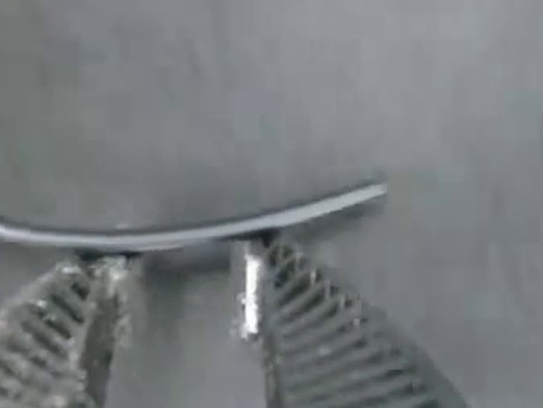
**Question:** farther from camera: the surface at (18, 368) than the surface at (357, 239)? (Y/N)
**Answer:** N

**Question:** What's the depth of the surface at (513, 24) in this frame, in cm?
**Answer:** 12.7 centimetres

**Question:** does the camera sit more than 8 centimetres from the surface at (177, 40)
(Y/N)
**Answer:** Y

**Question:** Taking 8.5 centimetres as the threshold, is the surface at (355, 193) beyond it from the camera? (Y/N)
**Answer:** Y

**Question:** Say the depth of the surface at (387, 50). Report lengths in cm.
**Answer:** 12.5 centimetres

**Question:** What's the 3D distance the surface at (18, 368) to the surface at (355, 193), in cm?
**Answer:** 6.7 centimetres

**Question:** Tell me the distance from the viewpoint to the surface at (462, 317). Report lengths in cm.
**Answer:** 14.1 centimetres

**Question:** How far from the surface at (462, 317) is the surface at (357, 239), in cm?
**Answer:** 2.5 centimetres

